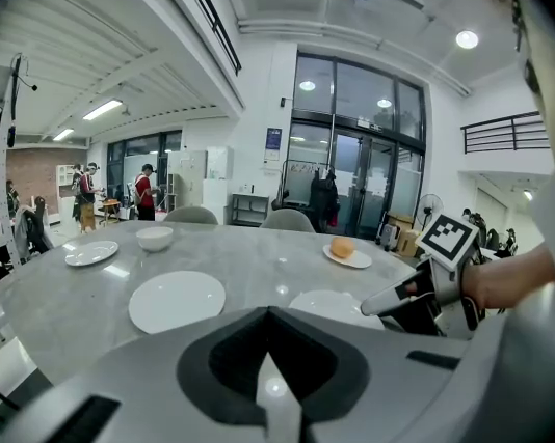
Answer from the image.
The distance between the lens and the surface at (320,126) is 3.2 m.
The distance between the lens and the surface at (241,221) is 3.3 m.
The distance between the lens and the surface at (333,198) is 2.9 m.
The distance between the lens and the surface at (343,175) is 3.4 m.
